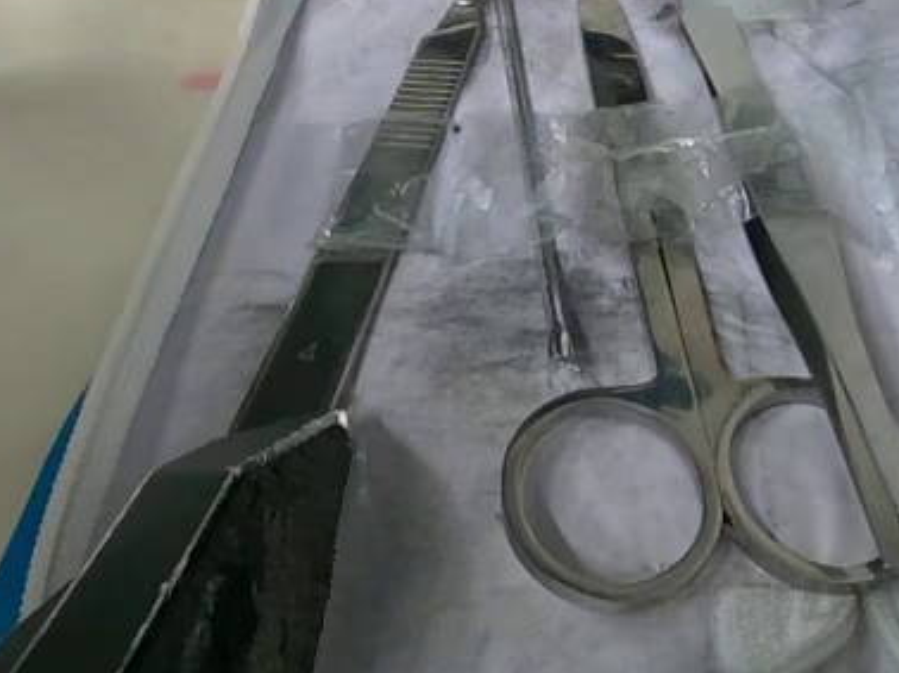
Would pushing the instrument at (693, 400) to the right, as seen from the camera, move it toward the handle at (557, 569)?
No.
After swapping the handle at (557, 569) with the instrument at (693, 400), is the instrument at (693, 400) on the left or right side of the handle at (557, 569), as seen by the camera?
Left.
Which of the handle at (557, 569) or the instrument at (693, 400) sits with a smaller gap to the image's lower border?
The handle.
